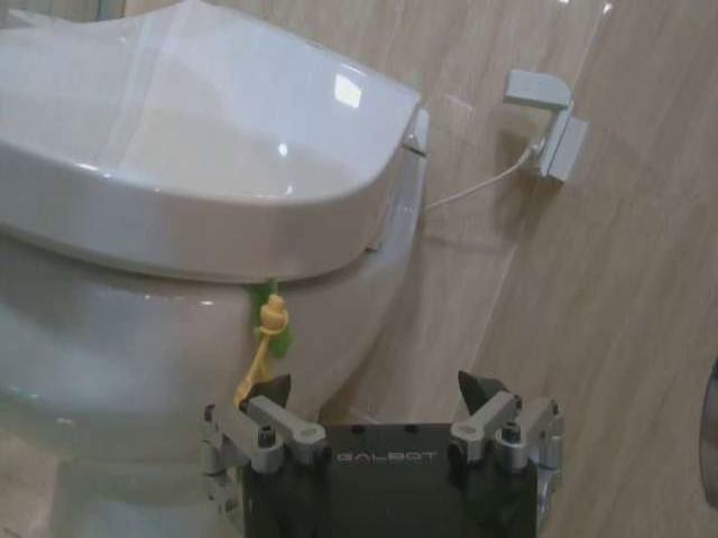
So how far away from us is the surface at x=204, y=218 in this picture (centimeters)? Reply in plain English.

22.4 centimeters from the camera.

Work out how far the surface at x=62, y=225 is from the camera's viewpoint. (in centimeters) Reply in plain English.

It's about 20.1 centimeters away.

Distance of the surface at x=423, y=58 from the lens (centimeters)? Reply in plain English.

The surface at x=423, y=58 sits about 81.6 centimeters away.

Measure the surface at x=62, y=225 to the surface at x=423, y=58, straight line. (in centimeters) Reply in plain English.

That's roughly 76.6 centimeters.

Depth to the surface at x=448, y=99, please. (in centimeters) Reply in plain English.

It's about 82.7 centimeters away.

